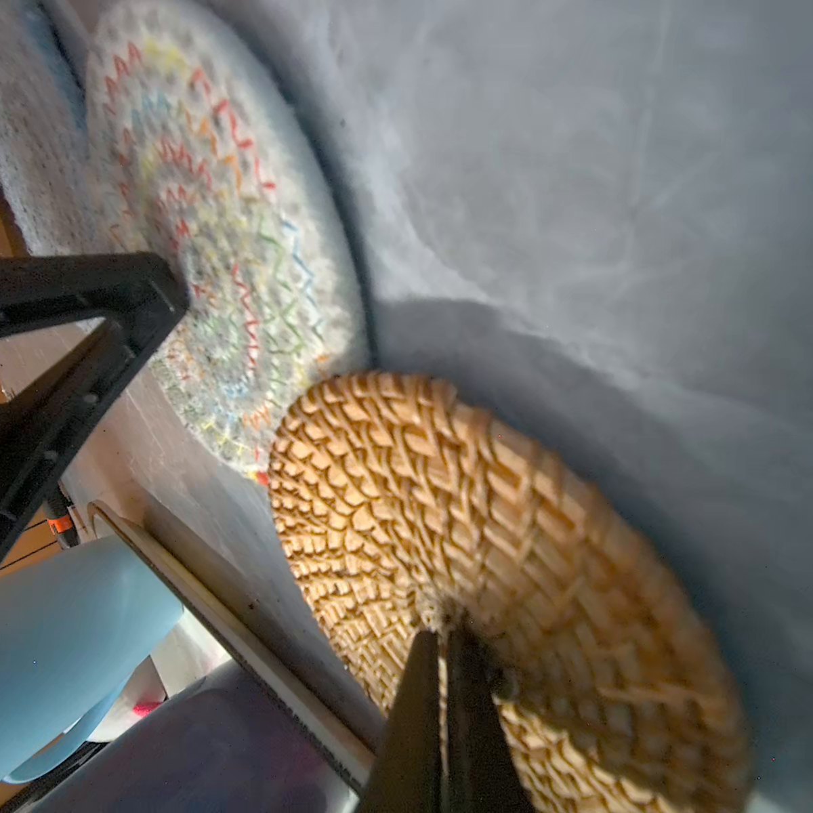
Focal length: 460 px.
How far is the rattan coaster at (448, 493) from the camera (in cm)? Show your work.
Physical size: about 10.1 cm
Opposite edges: (270, 454), (749, 769)
Size in the image = sqrt((749 - 270)^2 + (769 - 454)^2) = 573 px
Depth = focal length * physical size / size in the image = 460 * 10.1 / 573 = 8.1 cm
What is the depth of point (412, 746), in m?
0.065
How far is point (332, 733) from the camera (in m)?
0.143
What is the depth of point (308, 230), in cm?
7.6
